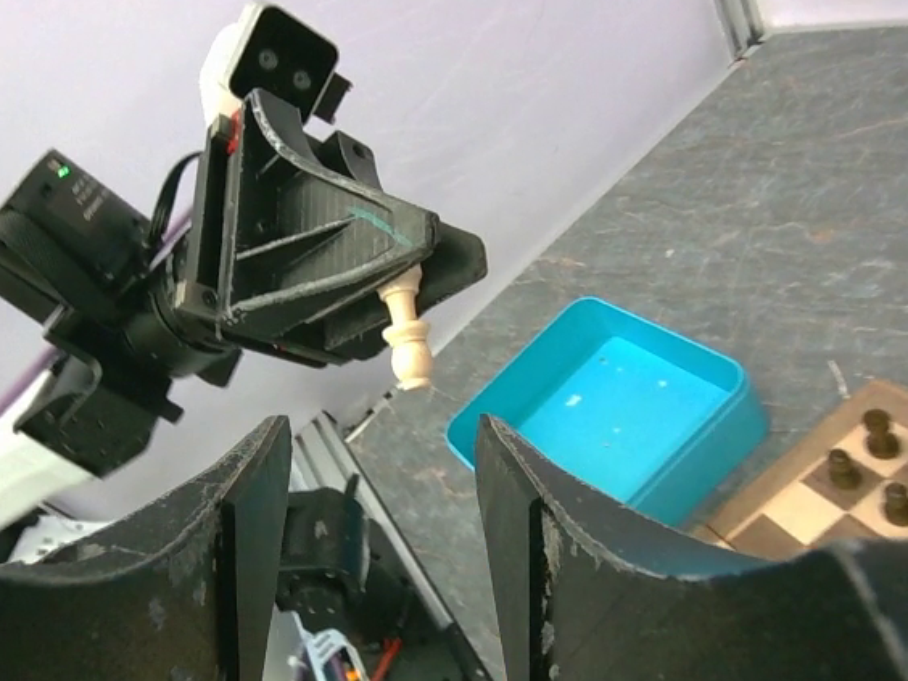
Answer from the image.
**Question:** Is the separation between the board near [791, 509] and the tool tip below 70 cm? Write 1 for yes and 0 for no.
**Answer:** 1

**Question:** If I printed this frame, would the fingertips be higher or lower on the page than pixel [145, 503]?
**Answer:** higher

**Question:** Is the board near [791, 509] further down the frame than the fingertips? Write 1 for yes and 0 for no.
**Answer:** 1

